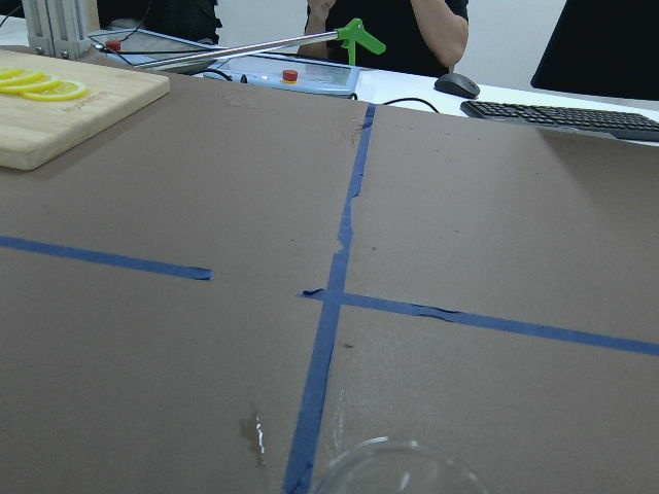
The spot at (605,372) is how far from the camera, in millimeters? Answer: 247 mm.
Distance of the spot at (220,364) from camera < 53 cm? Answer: Yes.
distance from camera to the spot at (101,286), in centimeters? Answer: 25.7 cm.
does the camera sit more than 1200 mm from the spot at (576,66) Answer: No.
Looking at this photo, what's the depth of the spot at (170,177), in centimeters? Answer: 37.4 cm.
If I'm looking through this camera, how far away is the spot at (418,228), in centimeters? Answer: 35.1 cm.
